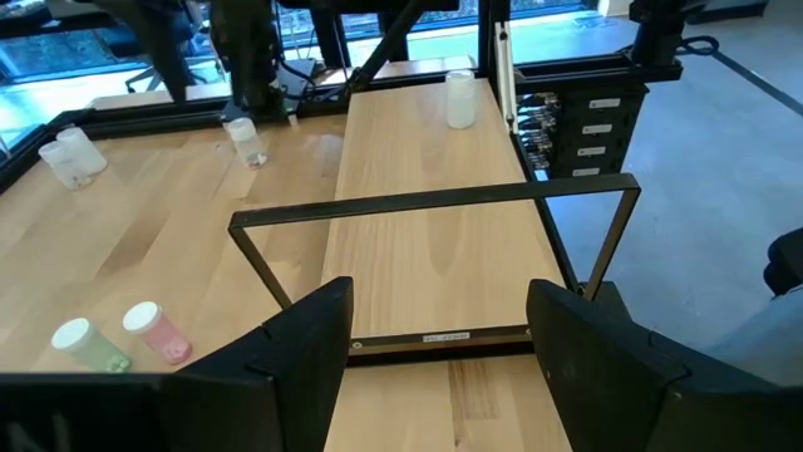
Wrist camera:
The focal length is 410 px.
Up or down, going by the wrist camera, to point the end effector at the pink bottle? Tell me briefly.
Down in the wrist-cam view.

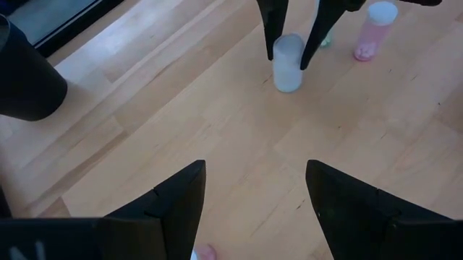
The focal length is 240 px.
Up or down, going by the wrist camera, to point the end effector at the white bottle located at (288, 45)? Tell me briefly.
Up in the wrist-cam view.

